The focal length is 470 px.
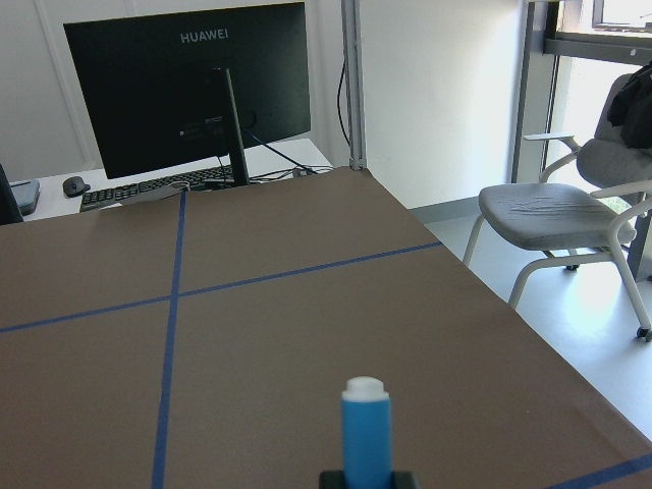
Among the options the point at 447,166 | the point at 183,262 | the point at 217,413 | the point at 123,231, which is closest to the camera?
the point at 217,413

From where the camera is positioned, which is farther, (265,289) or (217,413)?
(265,289)

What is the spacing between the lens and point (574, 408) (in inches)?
16.98

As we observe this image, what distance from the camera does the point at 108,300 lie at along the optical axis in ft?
2.173

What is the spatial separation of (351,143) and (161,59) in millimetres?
437

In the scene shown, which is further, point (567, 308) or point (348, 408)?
point (567, 308)

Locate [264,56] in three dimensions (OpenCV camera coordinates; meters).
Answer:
(-0.144, -0.434, 1.093)

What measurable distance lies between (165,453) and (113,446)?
2.13 inches

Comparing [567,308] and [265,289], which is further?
[567,308]

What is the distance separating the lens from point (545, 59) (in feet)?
7.823

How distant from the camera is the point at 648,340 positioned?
172.9 centimetres

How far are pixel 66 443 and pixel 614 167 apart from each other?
1842 mm

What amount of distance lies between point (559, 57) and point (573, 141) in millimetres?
738

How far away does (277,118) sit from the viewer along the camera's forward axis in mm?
1188

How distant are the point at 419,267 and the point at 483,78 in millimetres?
2034

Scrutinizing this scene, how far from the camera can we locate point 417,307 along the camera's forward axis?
586 mm

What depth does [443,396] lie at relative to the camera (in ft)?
1.500

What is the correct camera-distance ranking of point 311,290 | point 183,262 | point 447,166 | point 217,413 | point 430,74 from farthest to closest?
1. point 447,166
2. point 430,74
3. point 183,262
4. point 311,290
5. point 217,413

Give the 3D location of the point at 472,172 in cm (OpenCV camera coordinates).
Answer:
(81.4, -39.2, 262.3)

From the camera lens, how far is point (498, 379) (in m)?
0.469

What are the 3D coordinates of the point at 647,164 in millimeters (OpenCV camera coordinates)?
(1082, -264, 1577)

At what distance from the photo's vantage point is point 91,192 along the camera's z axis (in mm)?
1369

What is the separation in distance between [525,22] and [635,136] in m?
1.011
